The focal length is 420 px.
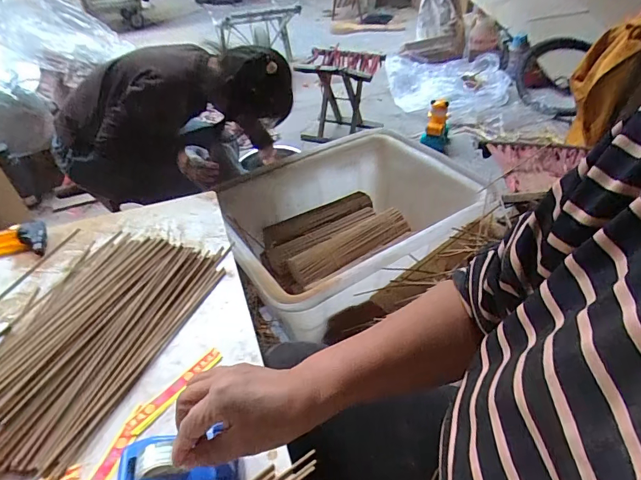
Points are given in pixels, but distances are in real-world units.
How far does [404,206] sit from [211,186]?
18.53 inches

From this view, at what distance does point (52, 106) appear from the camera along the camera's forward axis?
148.5 cm

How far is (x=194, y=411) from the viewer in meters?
0.317

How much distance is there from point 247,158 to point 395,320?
1270 millimetres

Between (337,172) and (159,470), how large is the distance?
850 mm

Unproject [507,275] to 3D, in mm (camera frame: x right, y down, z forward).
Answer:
(131, 25, 292)

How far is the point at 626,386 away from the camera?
0.553 ft

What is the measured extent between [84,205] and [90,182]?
0.547 metres

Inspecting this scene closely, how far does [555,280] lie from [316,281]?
69.6cm

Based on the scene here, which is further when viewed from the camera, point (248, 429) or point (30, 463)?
point (30, 463)

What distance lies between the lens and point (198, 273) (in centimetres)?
58.8

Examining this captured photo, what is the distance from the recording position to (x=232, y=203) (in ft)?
3.241

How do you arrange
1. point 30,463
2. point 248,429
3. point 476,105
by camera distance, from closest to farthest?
point 248,429 → point 30,463 → point 476,105

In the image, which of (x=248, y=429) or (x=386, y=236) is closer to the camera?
(x=248, y=429)

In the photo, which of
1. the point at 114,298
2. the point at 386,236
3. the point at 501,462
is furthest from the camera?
the point at 386,236

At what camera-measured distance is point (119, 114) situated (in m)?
0.925

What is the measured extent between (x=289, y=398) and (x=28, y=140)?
59.54 inches

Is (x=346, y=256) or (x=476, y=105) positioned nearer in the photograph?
(x=346, y=256)

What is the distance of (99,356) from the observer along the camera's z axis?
484mm

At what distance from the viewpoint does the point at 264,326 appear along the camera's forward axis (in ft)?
3.375

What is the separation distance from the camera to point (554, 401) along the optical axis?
0.621ft

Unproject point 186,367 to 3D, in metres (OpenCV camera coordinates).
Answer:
(-0.157, 0.151, 0.489)

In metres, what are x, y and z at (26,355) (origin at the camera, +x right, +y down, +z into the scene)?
(-0.338, 0.133, 0.478)
